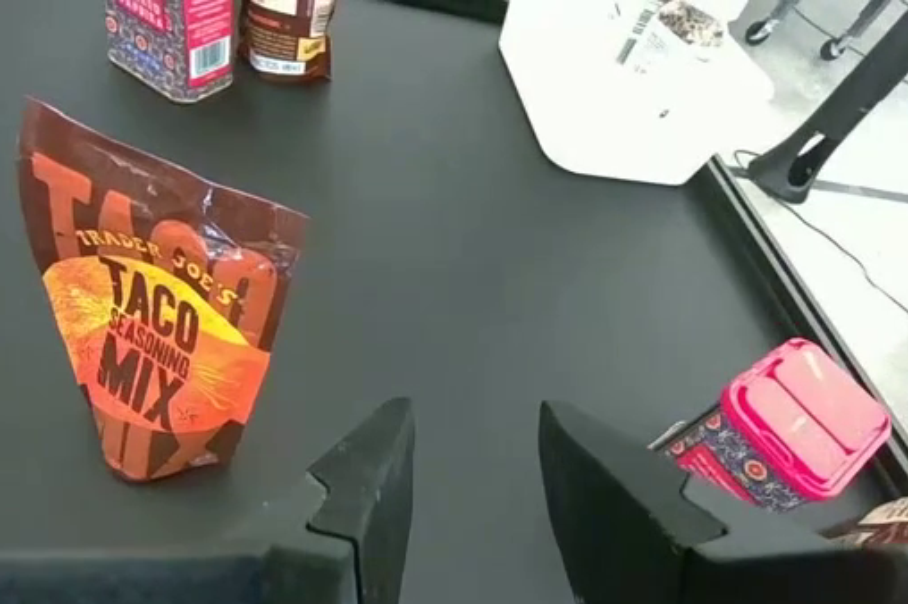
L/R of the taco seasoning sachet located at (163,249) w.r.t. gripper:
left
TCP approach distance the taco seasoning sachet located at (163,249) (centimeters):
5
